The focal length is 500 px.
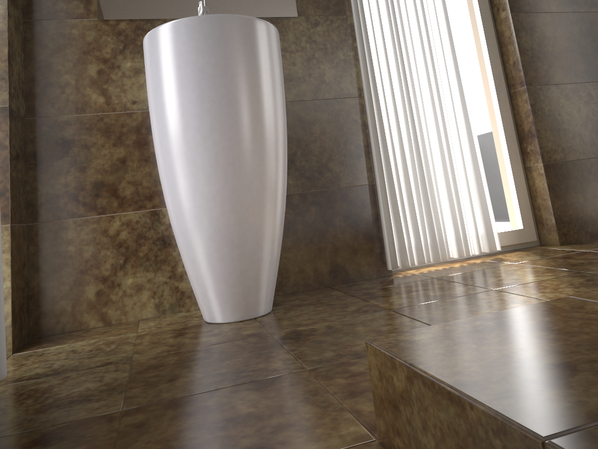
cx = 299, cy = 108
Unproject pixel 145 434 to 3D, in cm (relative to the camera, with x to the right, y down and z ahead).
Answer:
(-23, 49, 76)

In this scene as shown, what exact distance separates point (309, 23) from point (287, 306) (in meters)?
1.10

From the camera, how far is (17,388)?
1079mm

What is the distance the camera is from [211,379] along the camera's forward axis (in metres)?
0.98

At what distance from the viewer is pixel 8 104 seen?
5.06 ft

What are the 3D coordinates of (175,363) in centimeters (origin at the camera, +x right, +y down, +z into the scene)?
(-27, 56, 112)

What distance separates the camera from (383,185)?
6.44 feet

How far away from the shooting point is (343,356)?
3.35 ft

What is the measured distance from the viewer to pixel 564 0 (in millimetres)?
2483

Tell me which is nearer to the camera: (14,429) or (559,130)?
(14,429)

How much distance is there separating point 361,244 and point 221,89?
879 mm

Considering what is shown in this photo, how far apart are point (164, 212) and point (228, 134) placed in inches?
20.1

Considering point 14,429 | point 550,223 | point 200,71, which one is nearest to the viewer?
point 14,429

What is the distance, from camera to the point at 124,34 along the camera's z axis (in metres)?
1.88

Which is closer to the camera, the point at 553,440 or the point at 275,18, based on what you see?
the point at 553,440

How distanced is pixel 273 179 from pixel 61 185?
754 millimetres

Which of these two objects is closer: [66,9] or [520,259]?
[66,9]

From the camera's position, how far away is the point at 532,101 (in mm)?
2303

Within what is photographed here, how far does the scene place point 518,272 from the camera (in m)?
1.70

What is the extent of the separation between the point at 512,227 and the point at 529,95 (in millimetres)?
661

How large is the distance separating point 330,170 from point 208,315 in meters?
0.73

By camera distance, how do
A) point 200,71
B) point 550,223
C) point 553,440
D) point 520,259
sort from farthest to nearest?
point 550,223 > point 520,259 > point 200,71 > point 553,440

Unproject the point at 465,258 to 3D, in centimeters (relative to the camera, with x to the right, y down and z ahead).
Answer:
(72, 65, 218)
